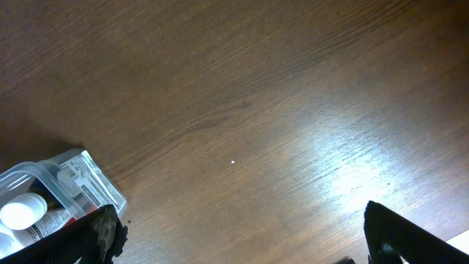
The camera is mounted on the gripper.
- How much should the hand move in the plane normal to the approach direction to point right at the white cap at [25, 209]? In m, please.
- left by 0.20 m, then down by 0.09 m
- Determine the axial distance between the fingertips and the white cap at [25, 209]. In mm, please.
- 98 mm
